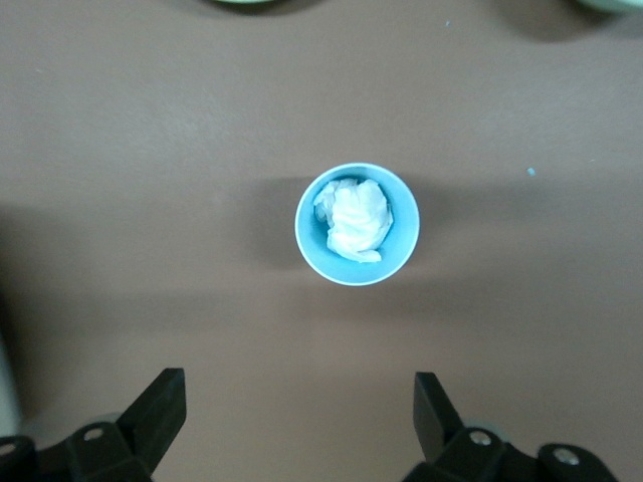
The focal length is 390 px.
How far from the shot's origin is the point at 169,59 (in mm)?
301

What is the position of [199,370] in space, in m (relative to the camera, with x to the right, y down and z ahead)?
(-0.114, 0.114, 0.354)

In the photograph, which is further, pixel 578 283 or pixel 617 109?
pixel 578 283

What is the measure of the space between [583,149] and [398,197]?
0.172 m

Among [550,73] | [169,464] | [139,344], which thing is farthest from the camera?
[169,464]

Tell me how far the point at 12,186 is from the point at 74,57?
0.118 metres

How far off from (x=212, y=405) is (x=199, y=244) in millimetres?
153

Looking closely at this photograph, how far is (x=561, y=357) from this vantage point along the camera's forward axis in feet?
1.141

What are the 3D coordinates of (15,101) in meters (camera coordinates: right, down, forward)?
(-0.246, -0.114, 0.307)

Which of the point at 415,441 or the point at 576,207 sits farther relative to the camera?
the point at 415,441

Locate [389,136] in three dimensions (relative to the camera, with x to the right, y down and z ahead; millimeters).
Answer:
(52, -88, 312)

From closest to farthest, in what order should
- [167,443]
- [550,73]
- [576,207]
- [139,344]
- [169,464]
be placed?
[167,443], [550,73], [576,207], [139,344], [169,464]

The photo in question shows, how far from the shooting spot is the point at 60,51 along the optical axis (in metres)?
0.300

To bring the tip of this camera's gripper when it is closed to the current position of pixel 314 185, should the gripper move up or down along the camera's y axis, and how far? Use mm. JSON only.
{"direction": "up", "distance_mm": 102}

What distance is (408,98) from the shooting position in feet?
1.002

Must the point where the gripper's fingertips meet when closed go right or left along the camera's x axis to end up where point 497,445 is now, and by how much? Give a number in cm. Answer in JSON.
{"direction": "right", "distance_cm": 5.6}

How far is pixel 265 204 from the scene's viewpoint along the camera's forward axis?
0.323 metres

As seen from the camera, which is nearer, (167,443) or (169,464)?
(167,443)

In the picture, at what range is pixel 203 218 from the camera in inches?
12.81

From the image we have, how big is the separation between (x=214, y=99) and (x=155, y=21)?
0.234 ft

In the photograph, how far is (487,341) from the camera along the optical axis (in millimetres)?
346

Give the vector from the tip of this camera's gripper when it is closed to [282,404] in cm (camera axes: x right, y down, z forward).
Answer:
(-2.8, 8.5, 19.6)

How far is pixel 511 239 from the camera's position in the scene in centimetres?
32.7

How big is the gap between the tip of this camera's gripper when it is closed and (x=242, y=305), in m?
0.187

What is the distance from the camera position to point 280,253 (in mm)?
331

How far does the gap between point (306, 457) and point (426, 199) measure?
267 mm

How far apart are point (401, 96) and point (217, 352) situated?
0.269 metres
